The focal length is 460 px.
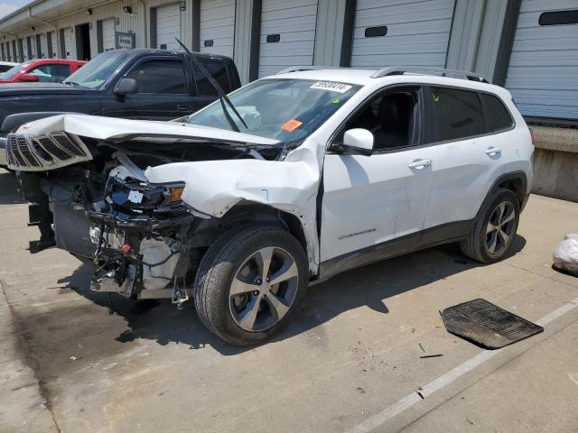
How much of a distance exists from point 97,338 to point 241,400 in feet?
3.91

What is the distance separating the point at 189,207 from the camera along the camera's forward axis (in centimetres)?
263

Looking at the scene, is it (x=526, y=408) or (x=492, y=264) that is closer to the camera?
(x=526, y=408)

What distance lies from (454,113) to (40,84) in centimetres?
576

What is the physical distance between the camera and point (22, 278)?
4012 mm

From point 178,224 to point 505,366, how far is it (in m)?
2.31

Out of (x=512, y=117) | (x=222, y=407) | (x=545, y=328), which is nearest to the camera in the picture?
(x=222, y=407)

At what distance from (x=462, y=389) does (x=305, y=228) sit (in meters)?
1.39

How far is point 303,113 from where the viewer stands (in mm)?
3500

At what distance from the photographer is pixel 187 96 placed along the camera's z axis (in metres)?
7.02

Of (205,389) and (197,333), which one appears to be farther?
(197,333)

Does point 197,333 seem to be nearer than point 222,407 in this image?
No

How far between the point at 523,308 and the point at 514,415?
1.57 metres

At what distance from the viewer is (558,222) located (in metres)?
6.72

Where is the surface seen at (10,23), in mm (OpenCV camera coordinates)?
(-20712, -14401, 34344)

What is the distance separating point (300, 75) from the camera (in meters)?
4.11

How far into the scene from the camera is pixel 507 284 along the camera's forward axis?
14.5 feet

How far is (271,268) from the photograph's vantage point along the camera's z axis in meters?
3.14

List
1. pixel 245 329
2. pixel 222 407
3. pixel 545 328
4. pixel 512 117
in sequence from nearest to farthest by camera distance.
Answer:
pixel 222 407 < pixel 245 329 < pixel 545 328 < pixel 512 117

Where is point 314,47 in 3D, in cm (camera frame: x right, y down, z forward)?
(67, -440, 1202)

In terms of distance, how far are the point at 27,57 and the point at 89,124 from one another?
135 feet

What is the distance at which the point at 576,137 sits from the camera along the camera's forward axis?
7445 millimetres

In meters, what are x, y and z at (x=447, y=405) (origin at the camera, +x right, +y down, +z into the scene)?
(0.91, 1.08, 2.65)
